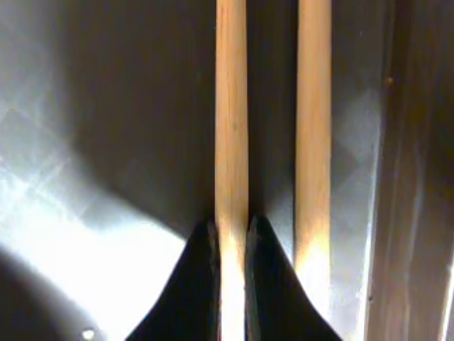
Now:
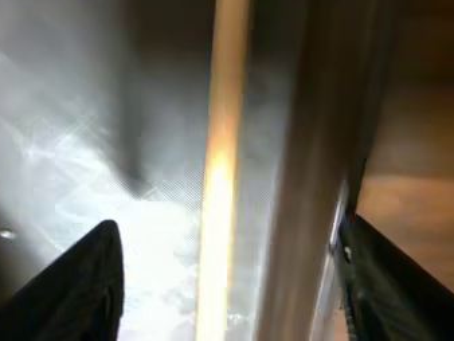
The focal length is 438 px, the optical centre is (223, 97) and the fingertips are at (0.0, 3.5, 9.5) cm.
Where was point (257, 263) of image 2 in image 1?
[354, 328]
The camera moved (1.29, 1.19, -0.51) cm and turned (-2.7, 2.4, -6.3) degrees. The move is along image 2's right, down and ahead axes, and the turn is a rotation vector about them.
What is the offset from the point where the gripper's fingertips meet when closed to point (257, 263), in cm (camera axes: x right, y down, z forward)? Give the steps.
In image 1: (354, 328)
Lens distortion: small
With the camera's turn undone = (354, 328) rotated by (2.7, -2.4, 6.3) degrees = (307, 312)
Parallax in x = 307 − 257 = 50 px
Pixels from centre = 307 − 223 = 84 px
Depth = (focal length × move right − pixels from centre × move ahead) / parallax = (438 × 1.29 − 84 × (-0.51)) / 50 = (565.02 − (-42.84)) / 50 = 607.86 / 50 = 12.2 cm
Right of the camera = (x − centre x) × depth / focal length = (257 − 223) × 12.2 / 438 = 0.9 cm
Down from the camera = (y − centre y) × depth / focal length = (263 − 97) × 12.2 / 438 = 4.6 cm
Offset = (right, down, depth) − fingertips = (0.9, 4.6, 12.2) − (0.0, 3.5, 9.5) = (0.9, 1.1, 2.7) cm
Between the fingers? no
